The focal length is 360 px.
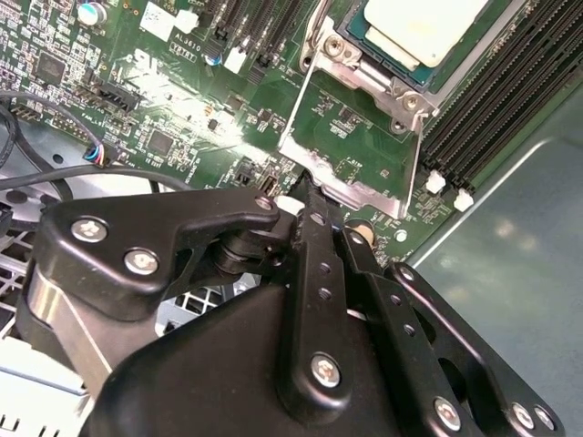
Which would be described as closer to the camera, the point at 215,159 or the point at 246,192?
the point at 246,192

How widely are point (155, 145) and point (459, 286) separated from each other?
17.6 centimetres

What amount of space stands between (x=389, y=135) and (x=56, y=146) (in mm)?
183

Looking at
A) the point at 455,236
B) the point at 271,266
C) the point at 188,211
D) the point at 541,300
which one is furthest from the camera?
the point at 455,236

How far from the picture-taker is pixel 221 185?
0.202 meters

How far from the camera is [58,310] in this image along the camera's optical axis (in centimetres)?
6.7

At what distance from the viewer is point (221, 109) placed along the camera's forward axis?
0.591 ft

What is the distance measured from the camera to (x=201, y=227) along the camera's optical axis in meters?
0.091

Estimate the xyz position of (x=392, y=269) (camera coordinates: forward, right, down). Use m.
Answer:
(0.121, 0.034, 0.018)

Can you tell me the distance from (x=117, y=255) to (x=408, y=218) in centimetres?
18.0

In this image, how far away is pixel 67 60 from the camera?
0.167 metres

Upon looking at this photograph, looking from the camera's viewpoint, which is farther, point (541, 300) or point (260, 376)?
point (541, 300)

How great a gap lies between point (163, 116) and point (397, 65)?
0.116m

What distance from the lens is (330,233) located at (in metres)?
0.123

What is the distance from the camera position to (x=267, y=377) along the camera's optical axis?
2.49 inches

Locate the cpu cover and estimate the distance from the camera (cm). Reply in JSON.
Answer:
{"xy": [364, 195], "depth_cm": 19.8}

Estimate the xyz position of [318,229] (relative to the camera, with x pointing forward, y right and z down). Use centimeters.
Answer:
(11.9, 0.9, 0.4)

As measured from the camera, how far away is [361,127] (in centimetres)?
18.6
